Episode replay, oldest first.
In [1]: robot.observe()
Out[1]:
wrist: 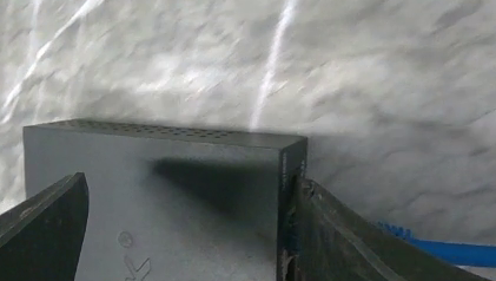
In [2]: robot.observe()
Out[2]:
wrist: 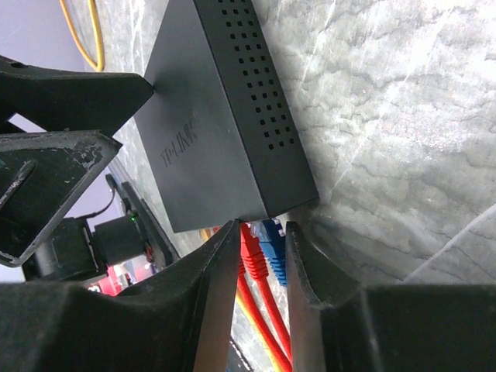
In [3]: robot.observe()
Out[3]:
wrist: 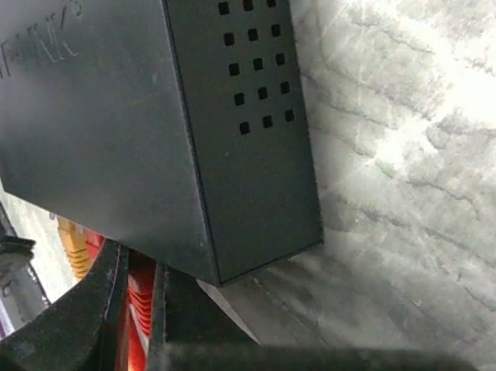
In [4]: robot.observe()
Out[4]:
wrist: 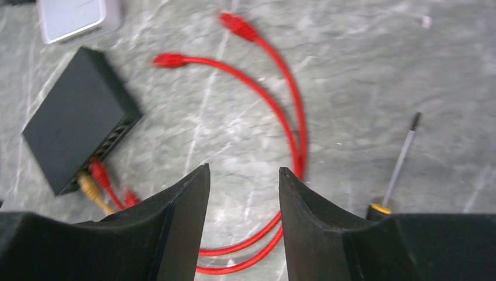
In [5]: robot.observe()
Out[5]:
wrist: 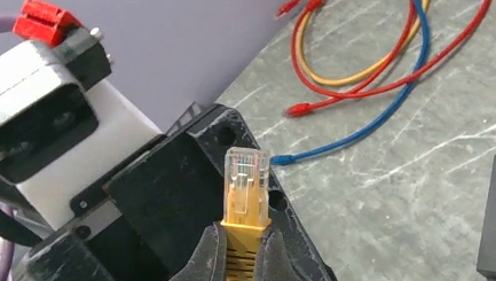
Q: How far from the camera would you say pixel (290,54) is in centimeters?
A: 68.8 centimeters.
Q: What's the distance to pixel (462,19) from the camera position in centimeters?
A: 52.0 centimeters.
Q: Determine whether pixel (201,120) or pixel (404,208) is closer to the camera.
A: Pixel (201,120).
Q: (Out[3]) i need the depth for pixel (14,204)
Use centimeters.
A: 33.2 centimeters.
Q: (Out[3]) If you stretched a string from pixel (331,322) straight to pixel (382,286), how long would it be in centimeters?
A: 1.8 centimeters.
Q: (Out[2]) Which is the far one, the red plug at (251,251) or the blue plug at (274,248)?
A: The red plug.
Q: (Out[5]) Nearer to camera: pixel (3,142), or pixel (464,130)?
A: Pixel (3,142).
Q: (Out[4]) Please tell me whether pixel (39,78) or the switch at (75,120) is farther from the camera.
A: Pixel (39,78).
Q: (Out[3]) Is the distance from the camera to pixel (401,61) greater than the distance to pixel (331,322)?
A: Nope.
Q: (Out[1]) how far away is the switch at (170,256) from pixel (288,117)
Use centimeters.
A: 5.8 centimeters.
